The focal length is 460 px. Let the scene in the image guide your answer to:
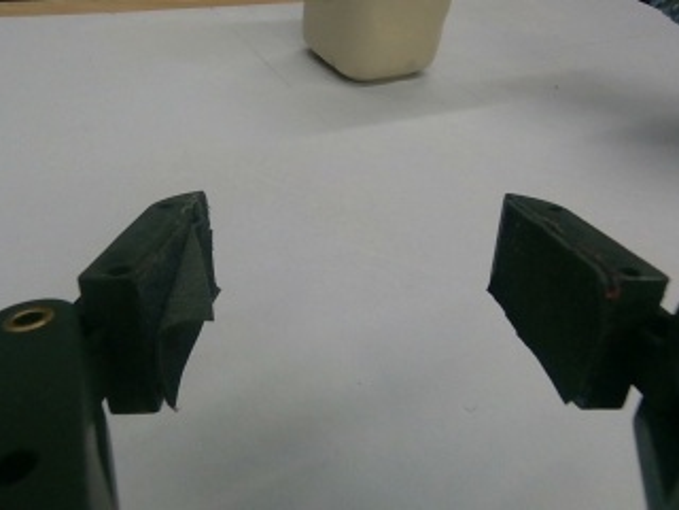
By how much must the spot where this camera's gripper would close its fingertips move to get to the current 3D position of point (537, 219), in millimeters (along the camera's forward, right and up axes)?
(-12, 38, 3)

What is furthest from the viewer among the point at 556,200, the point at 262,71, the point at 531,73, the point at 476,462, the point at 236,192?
the point at 531,73

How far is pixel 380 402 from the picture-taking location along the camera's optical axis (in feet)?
0.50

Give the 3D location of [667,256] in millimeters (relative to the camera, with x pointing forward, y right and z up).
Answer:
(227, 161, -1)

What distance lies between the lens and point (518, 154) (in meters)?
0.28

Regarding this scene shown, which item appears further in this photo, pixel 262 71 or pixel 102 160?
pixel 262 71

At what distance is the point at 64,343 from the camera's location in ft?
0.21

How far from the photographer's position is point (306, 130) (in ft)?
0.88

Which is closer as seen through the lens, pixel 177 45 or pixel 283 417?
pixel 283 417

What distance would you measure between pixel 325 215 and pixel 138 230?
0.13 m

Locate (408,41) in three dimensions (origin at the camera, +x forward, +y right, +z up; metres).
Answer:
(0.306, 0.046, 0.142)

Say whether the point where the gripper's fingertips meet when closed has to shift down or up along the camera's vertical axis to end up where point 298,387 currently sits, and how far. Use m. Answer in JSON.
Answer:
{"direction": "down", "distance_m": 0.048}

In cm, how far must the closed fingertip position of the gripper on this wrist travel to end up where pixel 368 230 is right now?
10.5

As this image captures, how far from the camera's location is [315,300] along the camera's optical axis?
178 mm

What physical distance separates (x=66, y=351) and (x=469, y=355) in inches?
5.43

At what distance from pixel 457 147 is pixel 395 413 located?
0.18m

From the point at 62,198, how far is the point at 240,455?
0.467 feet

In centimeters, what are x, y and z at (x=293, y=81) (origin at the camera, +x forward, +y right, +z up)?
(31.0, -3.1, 11.7)

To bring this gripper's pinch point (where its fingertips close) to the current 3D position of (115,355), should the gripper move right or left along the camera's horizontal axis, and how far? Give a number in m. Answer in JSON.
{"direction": "left", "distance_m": 0.040}

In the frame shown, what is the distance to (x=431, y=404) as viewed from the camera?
153mm

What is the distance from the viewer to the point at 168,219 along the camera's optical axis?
0.306ft

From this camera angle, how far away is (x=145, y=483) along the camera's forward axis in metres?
0.12

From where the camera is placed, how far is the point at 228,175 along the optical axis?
0.746 feet

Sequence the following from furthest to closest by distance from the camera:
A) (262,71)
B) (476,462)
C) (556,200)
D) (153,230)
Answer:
(262,71) > (556,200) > (476,462) > (153,230)

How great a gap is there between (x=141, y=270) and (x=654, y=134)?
1.197ft

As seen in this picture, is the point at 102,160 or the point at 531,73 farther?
the point at 531,73

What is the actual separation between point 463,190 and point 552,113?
0.443 ft
